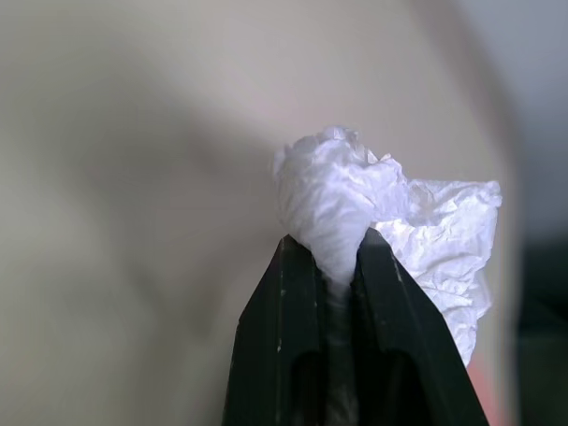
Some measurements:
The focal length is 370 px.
Tell which is farther away: the spot at pixel (353, 169) or the spot at pixel (438, 253). the spot at pixel (438, 253)
How far off is the spot at pixel (263, 300) from whoever took this picture? 6.3 centimetres
Could you work out the distance between the spot at pixel (313, 171) and the spot at pixel (353, 169)? 0.9 centimetres
